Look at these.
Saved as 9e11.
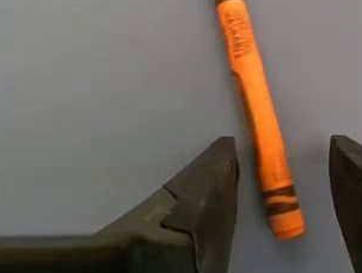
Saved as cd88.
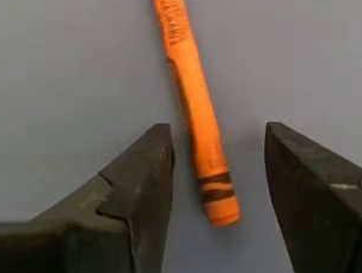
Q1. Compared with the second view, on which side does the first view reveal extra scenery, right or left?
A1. left

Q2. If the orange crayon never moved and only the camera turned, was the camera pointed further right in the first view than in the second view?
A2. no

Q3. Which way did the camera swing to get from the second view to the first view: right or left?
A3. left

